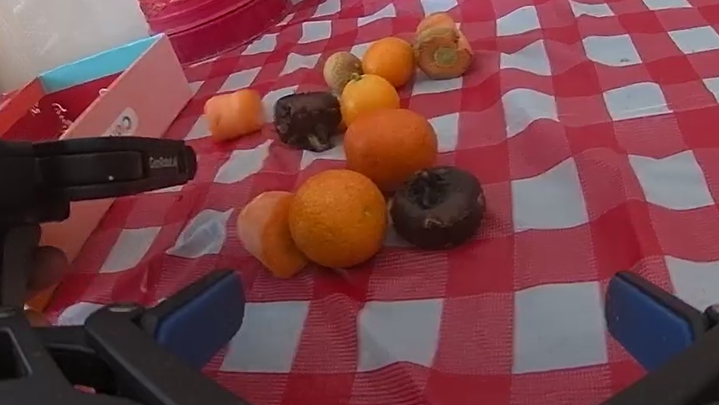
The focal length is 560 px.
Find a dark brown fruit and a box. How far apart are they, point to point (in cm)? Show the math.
Dark brown fruit: pixel (305, 119), depth: about 28.7 cm
Box: pixel (133, 89), depth: about 33.9 cm
Gap across the image: about 13.7 cm
Depth gap = 33.9 - 28.7 = 5.2 cm
Total distance = sqrt(gap across the image^2 + depth gap^2) = sqrt(13.7^2 + 5.2^2) = 14.7 cm
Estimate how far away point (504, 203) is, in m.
0.226
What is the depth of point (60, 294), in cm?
23.9
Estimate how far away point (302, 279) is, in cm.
21.6
